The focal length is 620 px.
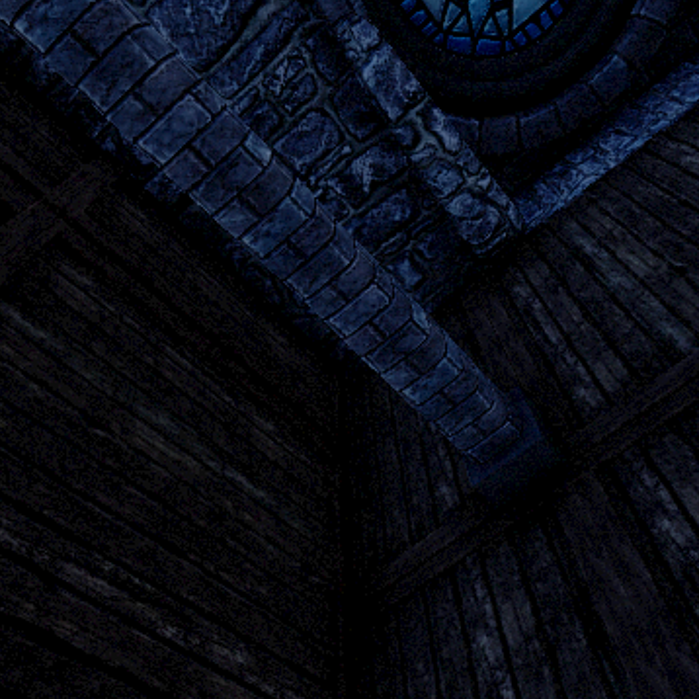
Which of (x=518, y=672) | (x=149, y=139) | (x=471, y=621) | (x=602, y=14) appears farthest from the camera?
(x=602, y=14)

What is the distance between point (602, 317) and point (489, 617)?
2228 mm

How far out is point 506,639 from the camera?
342 cm

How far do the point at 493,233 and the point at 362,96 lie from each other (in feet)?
5.63

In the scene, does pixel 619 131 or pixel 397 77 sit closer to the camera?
pixel 397 77

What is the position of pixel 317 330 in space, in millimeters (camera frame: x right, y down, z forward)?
(-294, -223, 6491)

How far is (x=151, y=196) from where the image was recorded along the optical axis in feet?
18.7

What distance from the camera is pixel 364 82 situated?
16.6 feet

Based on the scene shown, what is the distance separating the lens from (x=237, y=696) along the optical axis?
3.15 metres

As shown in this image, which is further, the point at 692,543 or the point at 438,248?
the point at 438,248

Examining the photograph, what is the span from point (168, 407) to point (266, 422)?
937mm

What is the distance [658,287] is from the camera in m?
4.21

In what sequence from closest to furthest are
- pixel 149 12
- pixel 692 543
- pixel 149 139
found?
pixel 149 139
pixel 692 543
pixel 149 12

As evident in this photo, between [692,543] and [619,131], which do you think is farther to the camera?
[619,131]

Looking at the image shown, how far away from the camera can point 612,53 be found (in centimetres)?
593

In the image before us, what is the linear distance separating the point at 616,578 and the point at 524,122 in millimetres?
4752

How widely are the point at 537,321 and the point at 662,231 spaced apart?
120 cm

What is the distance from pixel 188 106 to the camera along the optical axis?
2.72 meters

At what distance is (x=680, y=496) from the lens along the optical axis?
10.4 feet

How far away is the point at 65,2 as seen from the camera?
2508 millimetres

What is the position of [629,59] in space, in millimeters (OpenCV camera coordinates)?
(2889, -2994, 5914)

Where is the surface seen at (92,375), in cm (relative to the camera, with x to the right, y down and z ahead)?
(-141, 12, 372)

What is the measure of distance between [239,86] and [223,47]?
1.05 ft
